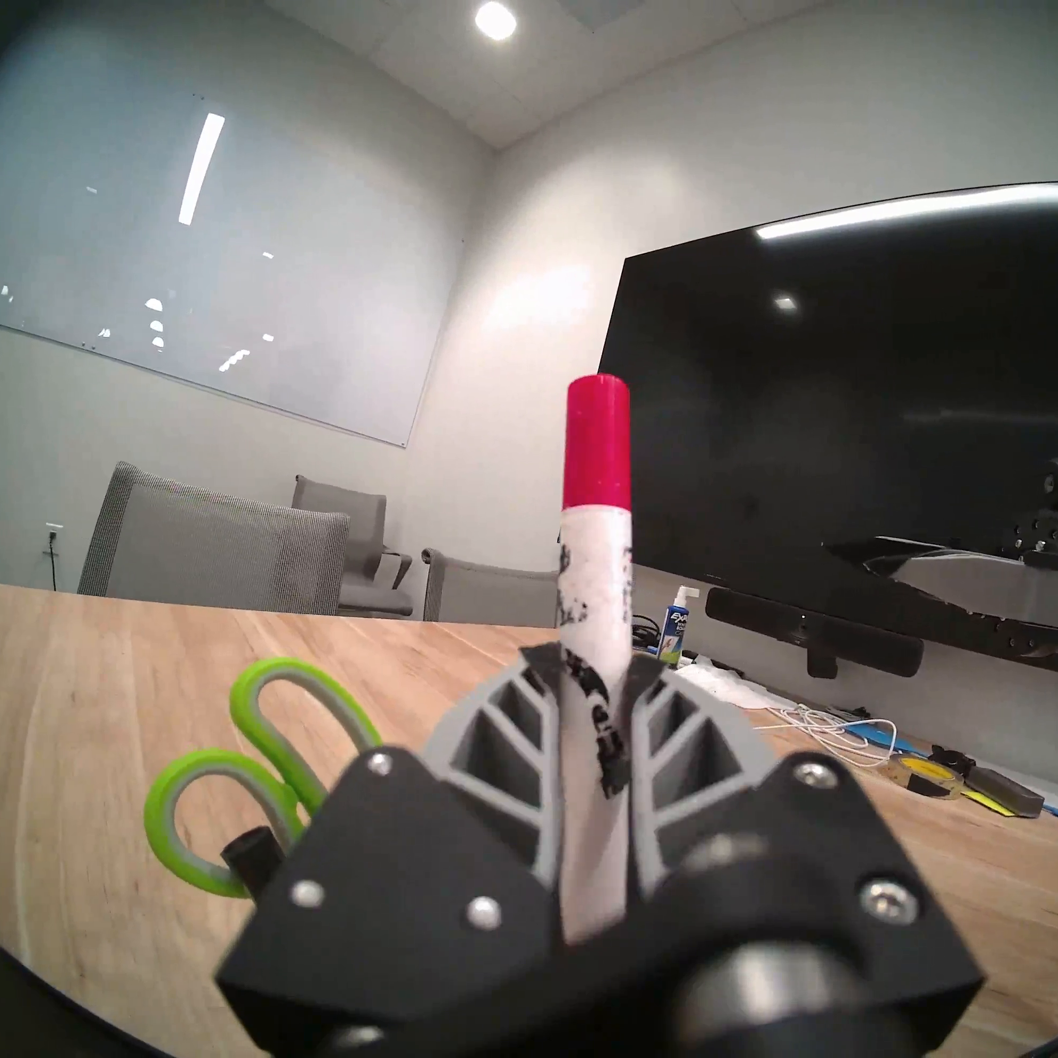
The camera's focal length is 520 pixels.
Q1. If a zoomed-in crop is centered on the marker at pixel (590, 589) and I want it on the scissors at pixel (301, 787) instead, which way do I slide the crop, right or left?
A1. Left

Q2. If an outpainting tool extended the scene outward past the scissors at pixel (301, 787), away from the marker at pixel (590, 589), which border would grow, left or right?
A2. Left

